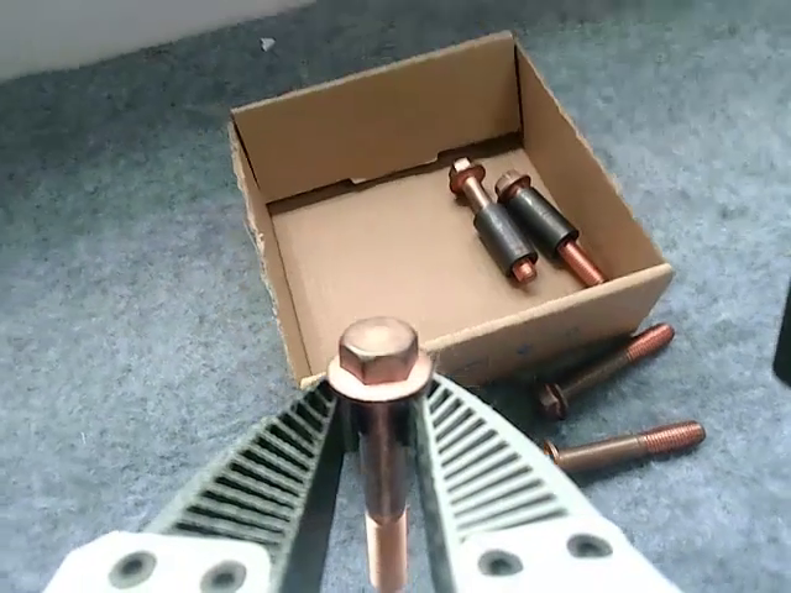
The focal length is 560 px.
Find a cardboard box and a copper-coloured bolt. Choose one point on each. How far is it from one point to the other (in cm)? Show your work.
Cardboard box: at (361, 229), depth ≈ 29.8 cm
Copper-coloured bolt: at (534, 213), depth ≈ 27.6 cm
Difference across the image ≈ 8.7 cm
Depth difference = 29.8 - 27.6 = 2.2 cm
Straight-line distance = √(difference across the image² + depth difference²) = √(8.7² + 2.2²) = 9.0 cm
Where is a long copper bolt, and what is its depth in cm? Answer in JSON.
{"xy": [556, 395], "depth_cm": 23.3}
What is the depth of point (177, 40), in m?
0.394
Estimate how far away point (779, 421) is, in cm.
23.4
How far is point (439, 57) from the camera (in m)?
0.281
